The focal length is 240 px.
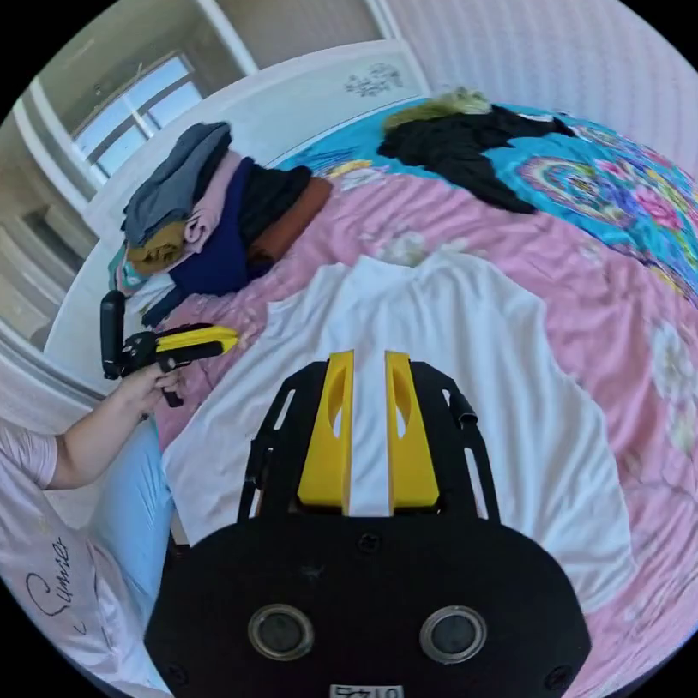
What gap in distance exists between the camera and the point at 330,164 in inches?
24.89

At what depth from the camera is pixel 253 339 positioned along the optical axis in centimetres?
34.2

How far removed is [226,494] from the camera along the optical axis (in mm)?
241

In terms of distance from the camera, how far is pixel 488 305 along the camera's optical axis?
0.732ft

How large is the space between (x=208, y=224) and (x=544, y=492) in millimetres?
531

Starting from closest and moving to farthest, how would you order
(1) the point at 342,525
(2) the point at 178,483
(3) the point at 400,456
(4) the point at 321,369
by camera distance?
(1) the point at 342,525 < (3) the point at 400,456 < (4) the point at 321,369 < (2) the point at 178,483

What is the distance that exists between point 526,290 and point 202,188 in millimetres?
497

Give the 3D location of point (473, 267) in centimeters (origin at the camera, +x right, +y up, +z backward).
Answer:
(14.4, 9.7, -24.7)

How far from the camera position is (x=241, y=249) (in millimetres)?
380

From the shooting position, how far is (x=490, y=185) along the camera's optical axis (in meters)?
0.32

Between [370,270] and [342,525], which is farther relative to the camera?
[370,270]

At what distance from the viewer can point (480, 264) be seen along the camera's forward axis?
244mm

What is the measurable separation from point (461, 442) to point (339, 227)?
0.40 m

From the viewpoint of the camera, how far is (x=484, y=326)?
0.22 meters

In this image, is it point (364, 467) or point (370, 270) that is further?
point (370, 270)

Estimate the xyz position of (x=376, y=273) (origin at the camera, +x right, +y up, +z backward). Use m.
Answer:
(0.036, 0.100, -0.304)

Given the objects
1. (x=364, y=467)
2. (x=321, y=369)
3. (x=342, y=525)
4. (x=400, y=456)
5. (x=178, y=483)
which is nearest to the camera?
(x=342, y=525)

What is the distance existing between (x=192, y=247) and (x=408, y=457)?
44.3 centimetres

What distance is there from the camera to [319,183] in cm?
45.8

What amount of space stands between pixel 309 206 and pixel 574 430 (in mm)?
539

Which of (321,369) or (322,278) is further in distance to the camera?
(322,278)

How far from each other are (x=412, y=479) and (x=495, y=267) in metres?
0.27

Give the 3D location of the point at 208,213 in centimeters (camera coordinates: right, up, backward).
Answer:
(-22.8, 21.5, -31.7)
